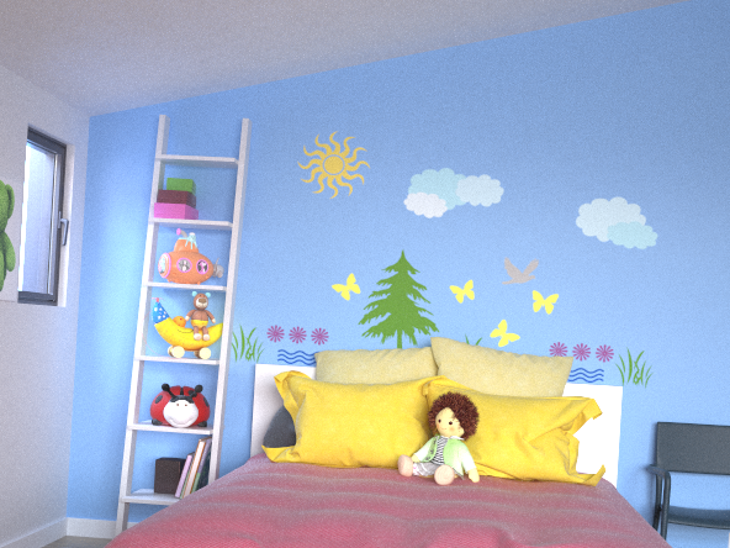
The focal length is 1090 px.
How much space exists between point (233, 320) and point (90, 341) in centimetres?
65

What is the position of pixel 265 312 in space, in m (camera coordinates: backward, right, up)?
(-4.75, -0.43, -0.17)

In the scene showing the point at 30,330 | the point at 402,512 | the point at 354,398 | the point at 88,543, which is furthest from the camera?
the point at 88,543

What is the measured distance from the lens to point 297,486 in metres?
3.47

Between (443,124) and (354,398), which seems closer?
(354,398)

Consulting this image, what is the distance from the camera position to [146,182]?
4831 millimetres

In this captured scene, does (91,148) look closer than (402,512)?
No

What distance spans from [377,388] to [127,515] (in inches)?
48.6

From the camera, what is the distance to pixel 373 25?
13.9ft

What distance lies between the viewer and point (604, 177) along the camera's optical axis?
4.64 m

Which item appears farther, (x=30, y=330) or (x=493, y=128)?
(x=493, y=128)

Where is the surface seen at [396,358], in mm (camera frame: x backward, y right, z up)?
(-4411, 128, -343)

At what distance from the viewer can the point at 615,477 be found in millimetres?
4476

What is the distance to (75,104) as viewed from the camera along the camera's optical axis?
4.64 m

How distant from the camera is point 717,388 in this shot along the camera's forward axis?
14.9ft

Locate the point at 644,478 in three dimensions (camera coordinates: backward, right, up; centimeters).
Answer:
(-455, 118, -86)

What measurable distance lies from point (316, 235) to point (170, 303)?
0.71 meters

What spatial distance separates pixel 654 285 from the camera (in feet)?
15.1

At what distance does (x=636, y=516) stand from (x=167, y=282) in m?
2.32

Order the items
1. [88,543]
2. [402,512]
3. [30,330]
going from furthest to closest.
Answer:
[88,543]
[30,330]
[402,512]

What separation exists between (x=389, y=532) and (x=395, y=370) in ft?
5.23

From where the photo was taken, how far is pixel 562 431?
406cm

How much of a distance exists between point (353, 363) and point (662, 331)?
4.32 feet
